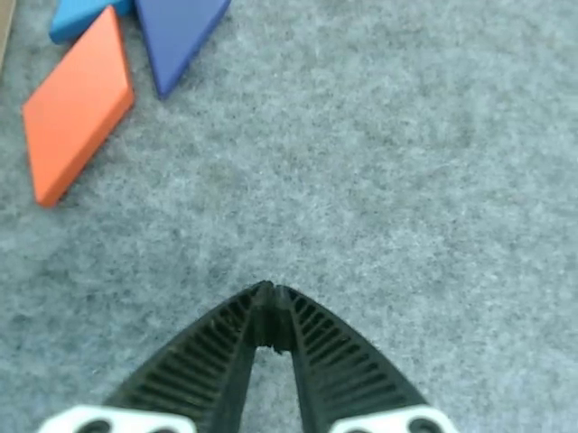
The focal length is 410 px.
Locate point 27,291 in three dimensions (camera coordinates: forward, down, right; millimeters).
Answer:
(131, 24, -87)

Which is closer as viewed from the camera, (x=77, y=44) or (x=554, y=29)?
(x=77, y=44)

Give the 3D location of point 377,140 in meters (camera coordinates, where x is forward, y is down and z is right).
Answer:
(0.151, -0.028, 0.029)

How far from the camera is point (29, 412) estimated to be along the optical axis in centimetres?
12.4

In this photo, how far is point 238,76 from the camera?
152mm

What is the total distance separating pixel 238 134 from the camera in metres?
0.147

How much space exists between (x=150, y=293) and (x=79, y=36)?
0.323 ft

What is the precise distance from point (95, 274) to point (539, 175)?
162mm

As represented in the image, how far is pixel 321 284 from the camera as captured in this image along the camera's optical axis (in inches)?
5.52

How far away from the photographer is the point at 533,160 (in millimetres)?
154

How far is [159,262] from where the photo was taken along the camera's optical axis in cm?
13.6

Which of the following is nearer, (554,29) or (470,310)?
(470,310)

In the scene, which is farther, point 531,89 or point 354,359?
point 531,89

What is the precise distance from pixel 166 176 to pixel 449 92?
11.0 centimetres

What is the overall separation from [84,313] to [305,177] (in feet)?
0.282

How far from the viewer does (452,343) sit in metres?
0.139

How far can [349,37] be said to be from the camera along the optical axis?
0.159 metres

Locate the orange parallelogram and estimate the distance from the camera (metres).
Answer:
(78, 104), 0.137 metres
